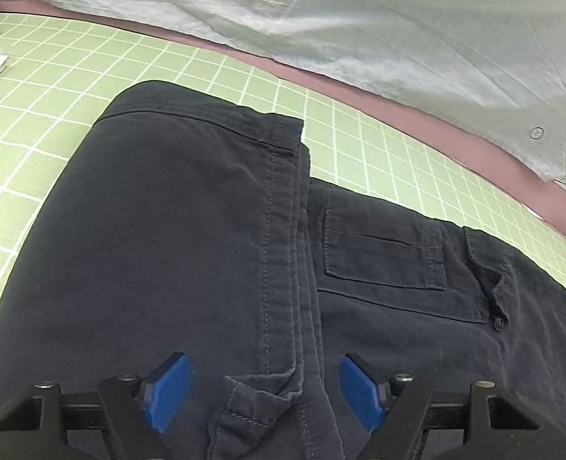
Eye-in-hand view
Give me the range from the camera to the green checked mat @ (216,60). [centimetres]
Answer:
About 43.8 centimetres
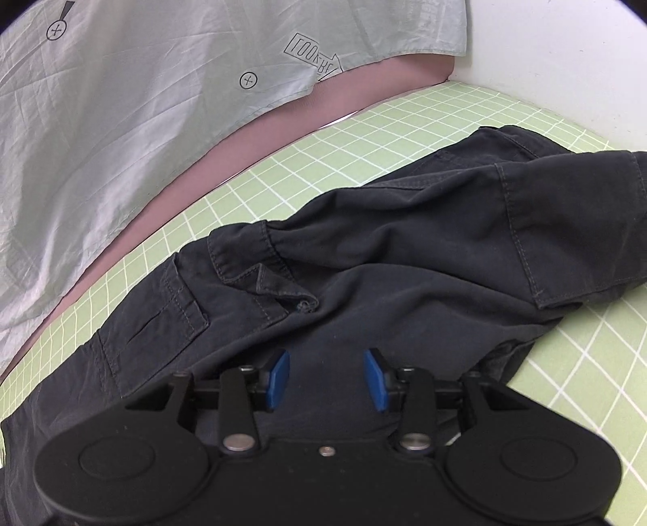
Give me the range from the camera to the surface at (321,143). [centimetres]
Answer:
About 41.3 centimetres
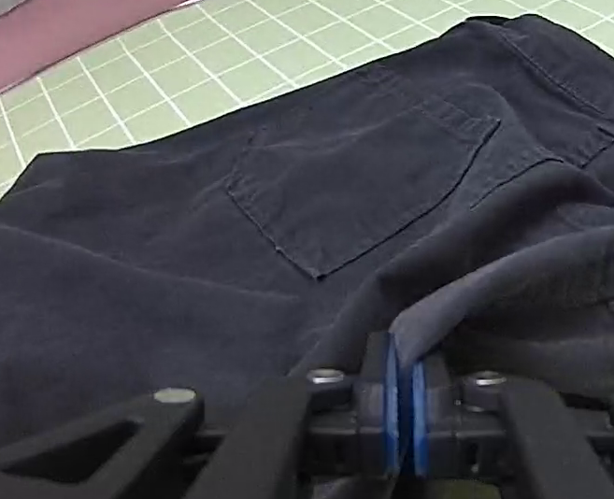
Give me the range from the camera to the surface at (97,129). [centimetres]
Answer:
About 48.0 centimetres
